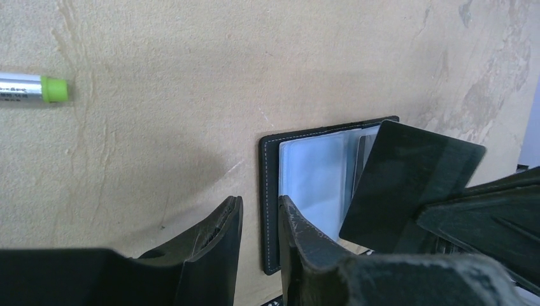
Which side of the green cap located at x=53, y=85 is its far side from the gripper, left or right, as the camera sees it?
left
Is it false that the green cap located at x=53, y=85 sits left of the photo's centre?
no
